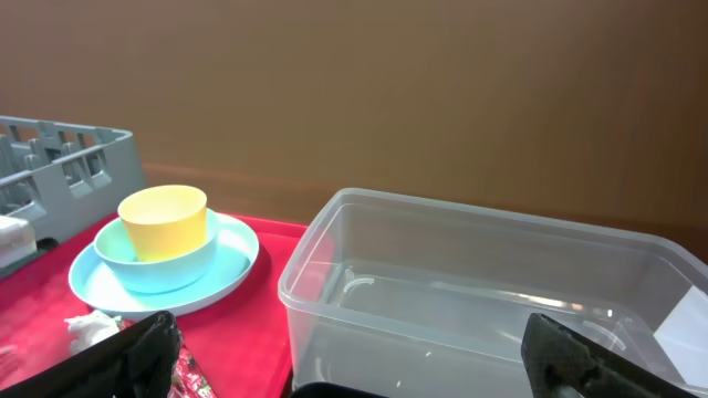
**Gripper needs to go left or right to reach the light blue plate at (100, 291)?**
Looks like left.

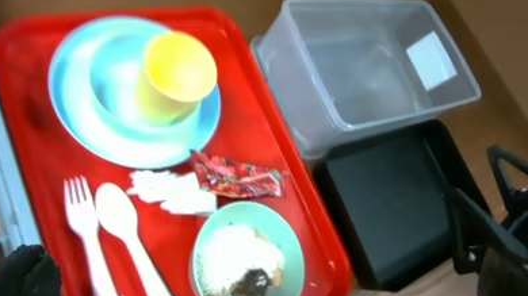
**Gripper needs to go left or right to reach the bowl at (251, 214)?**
Looks like left.

